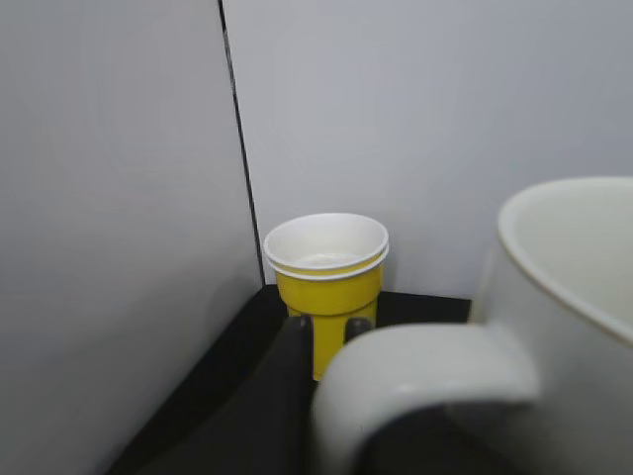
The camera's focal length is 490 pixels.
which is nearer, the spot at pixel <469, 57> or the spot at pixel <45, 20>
the spot at pixel <45, 20>
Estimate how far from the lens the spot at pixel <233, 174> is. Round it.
41 cm
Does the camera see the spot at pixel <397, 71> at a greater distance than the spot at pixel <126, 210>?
yes
